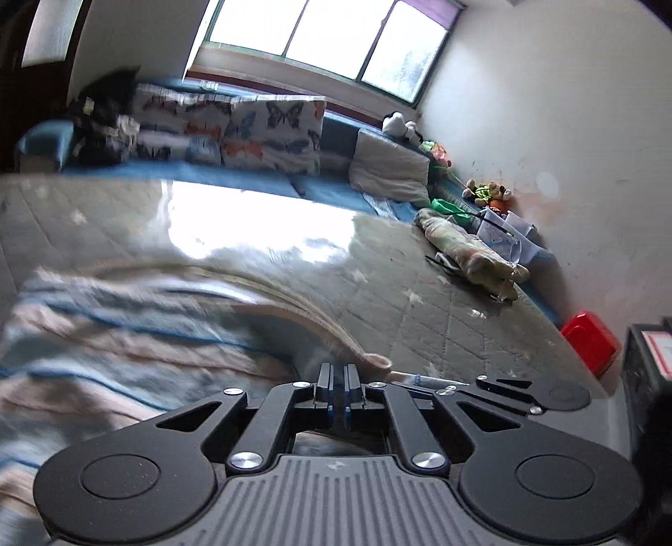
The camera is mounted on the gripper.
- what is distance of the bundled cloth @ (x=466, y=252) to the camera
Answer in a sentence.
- It's 0.458 meters away.
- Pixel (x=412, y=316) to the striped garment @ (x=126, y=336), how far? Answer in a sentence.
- It's about 0.277 meters.
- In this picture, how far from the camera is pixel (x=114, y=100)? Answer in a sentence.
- The camera is 1.066 meters from pixel (x=114, y=100).
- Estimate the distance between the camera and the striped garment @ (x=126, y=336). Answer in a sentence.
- It's roughly 0.180 meters from the lens.
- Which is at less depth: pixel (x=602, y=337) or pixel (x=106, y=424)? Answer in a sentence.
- Pixel (x=106, y=424) is in front.
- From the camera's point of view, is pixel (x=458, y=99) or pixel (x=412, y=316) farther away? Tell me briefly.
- Farther: pixel (x=458, y=99)
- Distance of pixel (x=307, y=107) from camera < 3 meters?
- yes
